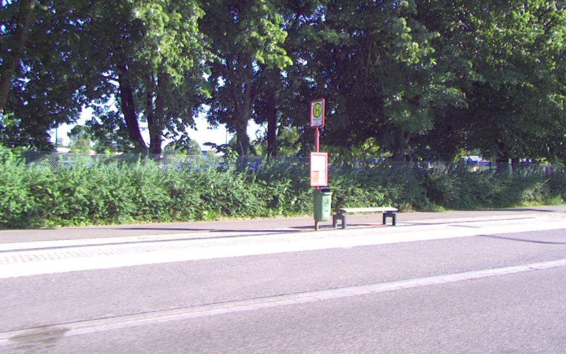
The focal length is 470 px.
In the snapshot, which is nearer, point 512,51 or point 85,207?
point 85,207

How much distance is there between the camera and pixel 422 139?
2701 cm

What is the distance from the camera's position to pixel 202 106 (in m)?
29.4

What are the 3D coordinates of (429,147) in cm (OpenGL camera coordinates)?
(824, 163, -2769)

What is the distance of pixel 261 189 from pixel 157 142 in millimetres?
9305

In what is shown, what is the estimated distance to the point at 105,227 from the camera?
10081mm

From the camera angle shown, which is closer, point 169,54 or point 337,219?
point 169,54

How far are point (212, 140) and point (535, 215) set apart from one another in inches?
440

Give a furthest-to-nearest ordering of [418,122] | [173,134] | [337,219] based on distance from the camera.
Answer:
1. [173,134]
2. [418,122]
3. [337,219]

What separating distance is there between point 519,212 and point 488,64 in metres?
4.91

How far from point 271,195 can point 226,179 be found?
2104 mm

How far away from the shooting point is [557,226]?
14.4 m

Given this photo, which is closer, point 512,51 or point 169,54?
point 169,54

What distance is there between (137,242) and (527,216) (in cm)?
1228

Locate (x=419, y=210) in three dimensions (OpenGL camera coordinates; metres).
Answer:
(4.61, -1.09, -16.79)

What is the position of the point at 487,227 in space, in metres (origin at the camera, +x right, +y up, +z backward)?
(5.26, -1.26, -12.94)

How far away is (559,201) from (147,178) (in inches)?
783

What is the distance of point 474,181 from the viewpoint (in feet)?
68.3

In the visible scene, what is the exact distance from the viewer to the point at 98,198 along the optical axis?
11009 mm

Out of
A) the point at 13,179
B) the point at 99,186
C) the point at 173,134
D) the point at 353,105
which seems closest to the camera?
the point at 13,179

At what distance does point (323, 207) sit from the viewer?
1082 centimetres

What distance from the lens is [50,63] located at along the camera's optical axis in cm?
1267

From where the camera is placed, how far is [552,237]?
12.2m
